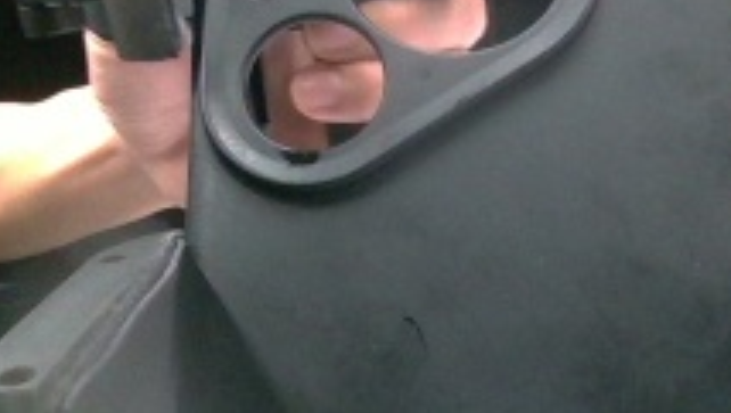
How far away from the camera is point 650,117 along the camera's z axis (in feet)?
0.270

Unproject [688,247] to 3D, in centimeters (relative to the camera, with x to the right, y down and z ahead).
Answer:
(3.7, 0.5, 8.1)

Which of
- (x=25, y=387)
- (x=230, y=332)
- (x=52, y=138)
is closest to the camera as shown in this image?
(x=25, y=387)

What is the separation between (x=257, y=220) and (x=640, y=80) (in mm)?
47

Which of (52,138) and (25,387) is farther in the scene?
(52,138)

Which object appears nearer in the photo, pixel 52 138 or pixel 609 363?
pixel 609 363

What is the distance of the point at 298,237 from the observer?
8.5 cm

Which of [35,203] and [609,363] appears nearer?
[609,363]

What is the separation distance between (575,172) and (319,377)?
37 mm

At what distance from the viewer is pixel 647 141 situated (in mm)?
82

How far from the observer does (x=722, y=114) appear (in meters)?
0.083

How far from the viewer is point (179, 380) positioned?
0.089m

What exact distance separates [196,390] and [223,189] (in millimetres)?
24

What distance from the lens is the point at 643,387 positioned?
0.080 metres

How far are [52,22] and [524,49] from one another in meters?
0.106

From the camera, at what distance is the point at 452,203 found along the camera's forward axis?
83 millimetres

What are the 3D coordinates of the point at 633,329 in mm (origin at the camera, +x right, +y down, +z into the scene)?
(30, 14, 81)

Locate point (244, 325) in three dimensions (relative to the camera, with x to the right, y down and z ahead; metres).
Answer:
(-0.014, 0.014, 0.086)

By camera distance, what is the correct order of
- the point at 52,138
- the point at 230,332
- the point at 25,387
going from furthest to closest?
the point at 52,138
the point at 230,332
the point at 25,387

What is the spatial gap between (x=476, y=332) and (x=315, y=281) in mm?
19

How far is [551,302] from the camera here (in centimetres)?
8.2

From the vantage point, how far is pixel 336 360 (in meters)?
0.084
